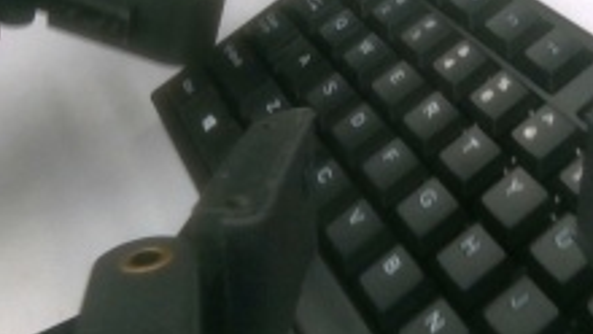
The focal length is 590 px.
In this image, which is closer: pixel x=22, y=241 or pixel x=362, y=160? Use a full sentence.
Answer: Of pixel x=22, y=241 and pixel x=362, y=160, the one in front from the camera's view is pixel x=362, y=160.
Estimate how far pixel x=179, y=114 lies from pixel x=22, y=241 in the physical scene. [cm] Roughly is fine. Use a full sentence.
Answer: The segment joining pixel x=22, y=241 and pixel x=179, y=114 has a length of 8 centimeters.
what depth is pixel x=130, y=206 at
[cm] Roughly is fine. Use a full sentence.
Answer: The camera's distance to pixel x=130, y=206 comes out to 24 centimeters.
Estimate, in the real 3D scene, the distance from pixel x=265, y=243 to pixel x=540, y=127. [cm] Roughly is fine. Use a full sentence.
Answer: Measured in 3D, the distance from pixel x=265, y=243 to pixel x=540, y=127 is 11 centimeters.
How far is pixel x=540, y=127 from me, looking through this camera in cm? Roughly is fine. Use a full sentence.
Answer: Pixel x=540, y=127 is at a depth of 15 centimeters.
Looking at this photo, what's the depth of pixel x=265, y=243 in cm? Roughly is fine. Use a full sentence.
Answer: The z-distance from the camera to pixel x=265, y=243 is 7 centimeters.
Which of pixel x=179, y=114 or pixel x=591, y=92 is the shorter distance from the camera? Use a full sentence.
Answer: Measured from the camera, the closer of pixel x=179, y=114 and pixel x=591, y=92 is pixel x=591, y=92.
